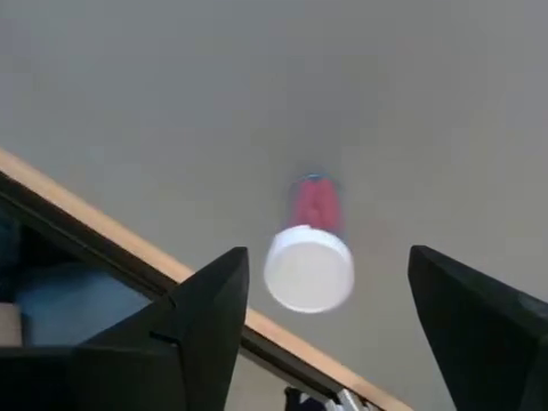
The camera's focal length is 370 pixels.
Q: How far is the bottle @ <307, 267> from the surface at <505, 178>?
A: Approximately 9.8 cm.
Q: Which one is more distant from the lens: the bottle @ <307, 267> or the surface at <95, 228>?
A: The surface at <95, 228>.
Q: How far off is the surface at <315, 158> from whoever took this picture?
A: Approximately 15.6 cm.
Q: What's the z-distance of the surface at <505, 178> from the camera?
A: Approximately 14.5 cm.
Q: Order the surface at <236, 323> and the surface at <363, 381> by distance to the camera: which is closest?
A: The surface at <236, 323>.
